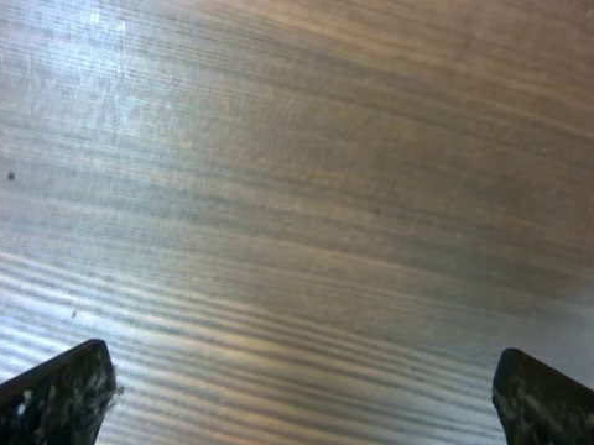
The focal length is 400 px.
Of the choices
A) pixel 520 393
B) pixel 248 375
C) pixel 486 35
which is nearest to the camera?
pixel 520 393

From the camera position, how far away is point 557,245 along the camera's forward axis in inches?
7.44

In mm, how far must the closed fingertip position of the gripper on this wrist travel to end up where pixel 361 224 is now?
99

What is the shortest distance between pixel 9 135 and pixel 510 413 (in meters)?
0.205

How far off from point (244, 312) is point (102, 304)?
6.5 centimetres

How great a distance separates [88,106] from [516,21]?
0.617 ft

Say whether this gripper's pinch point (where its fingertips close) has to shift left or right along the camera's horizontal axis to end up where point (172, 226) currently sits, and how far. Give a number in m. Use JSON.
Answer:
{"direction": "left", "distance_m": 0.057}

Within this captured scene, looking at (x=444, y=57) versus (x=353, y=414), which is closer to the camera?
(x=444, y=57)

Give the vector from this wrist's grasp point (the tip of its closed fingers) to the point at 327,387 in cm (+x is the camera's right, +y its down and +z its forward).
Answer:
(1.3, 4.7, 10.2)

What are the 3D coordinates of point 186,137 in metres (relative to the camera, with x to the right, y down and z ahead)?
(-0.047, -0.036, 0.174)

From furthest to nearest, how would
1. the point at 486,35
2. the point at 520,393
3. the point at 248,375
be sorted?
the point at 248,375 → the point at 486,35 → the point at 520,393

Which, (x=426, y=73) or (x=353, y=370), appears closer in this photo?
(x=426, y=73)

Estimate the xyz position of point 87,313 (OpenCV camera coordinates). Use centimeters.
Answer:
(-9.6, 4.2, 18.6)

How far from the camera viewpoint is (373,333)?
193 mm

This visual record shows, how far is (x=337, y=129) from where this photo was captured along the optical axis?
176mm

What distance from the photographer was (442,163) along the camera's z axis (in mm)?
180

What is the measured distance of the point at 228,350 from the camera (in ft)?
0.629

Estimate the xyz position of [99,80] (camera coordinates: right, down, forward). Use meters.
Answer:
(-0.082, -0.059, 0.169)

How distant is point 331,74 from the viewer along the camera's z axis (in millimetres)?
172

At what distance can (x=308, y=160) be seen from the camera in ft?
0.584

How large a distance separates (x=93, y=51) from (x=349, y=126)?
11.1cm

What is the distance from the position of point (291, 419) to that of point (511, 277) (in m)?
0.129

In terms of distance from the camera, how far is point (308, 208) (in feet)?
0.595

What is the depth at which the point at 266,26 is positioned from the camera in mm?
168

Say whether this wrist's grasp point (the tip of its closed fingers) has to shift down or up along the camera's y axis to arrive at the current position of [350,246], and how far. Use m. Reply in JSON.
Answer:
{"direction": "up", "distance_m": 0.023}

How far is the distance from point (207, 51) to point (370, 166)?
85 millimetres

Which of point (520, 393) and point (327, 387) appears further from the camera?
point (327, 387)
